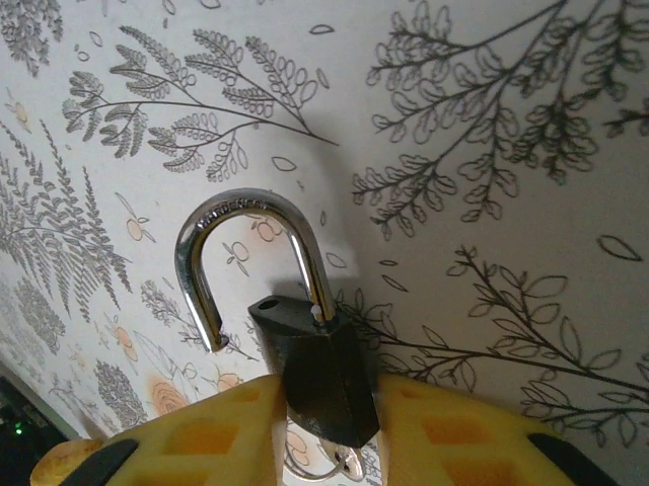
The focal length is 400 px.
For this image, is the camera closer to the spot at (54,405) or not, when compared with the spot at (514,257)? Yes or no?
Answer: no
For this image, is the camera closer to the spot at (140,263) or not, when compared with the spot at (221,235)? Yes or no?
Answer: no
For this image, is the camera closer to the spot at (350,294) or not, when compared with the spot at (155,390)? Yes or no?
Answer: yes
I'd like the distance from the camera to the spot at (484,233).
Answer: Roughly 6.6cm from the viewpoint.
